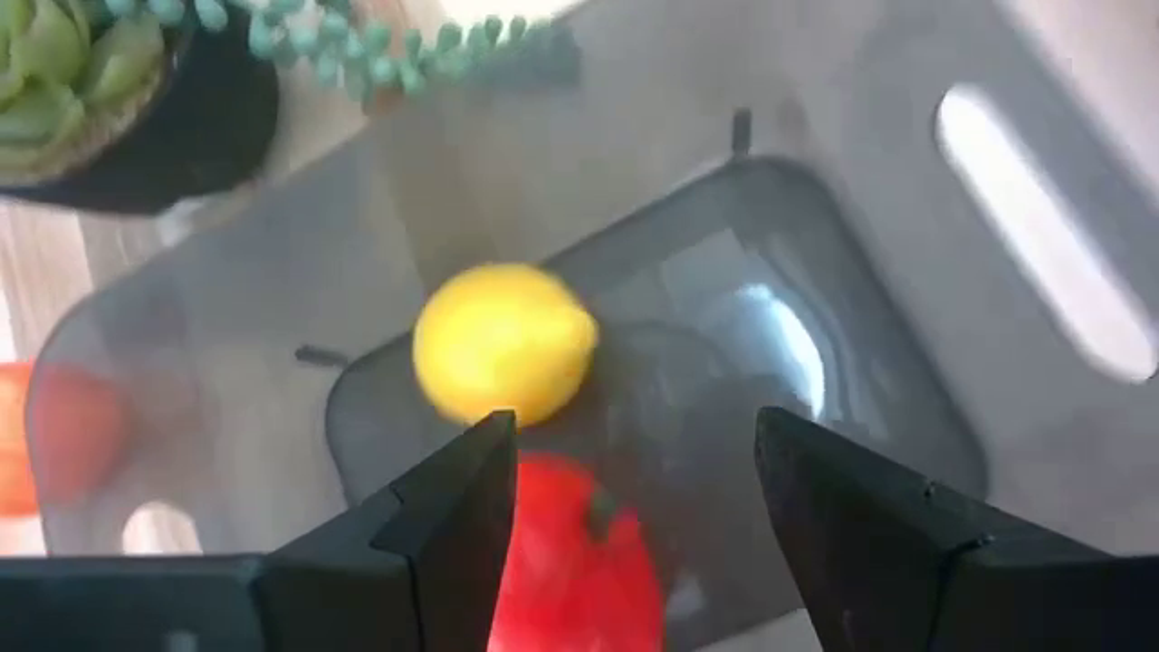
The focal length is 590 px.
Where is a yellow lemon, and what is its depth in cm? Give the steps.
Position in the image: (504, 328)
Edge pixels: (413, 345), (594, 345)
Span in the image = 594 - 413 = 181 px
True span ≈ 4.5 cm
Depth = focal length · true span / span in the image = 590 · 4.5 / 181 = 14.7 cm
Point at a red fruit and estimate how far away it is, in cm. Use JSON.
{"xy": [582, 600], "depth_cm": 11.9}
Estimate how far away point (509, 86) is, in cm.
19.9
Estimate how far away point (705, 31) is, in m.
0.187
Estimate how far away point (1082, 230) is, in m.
0.093
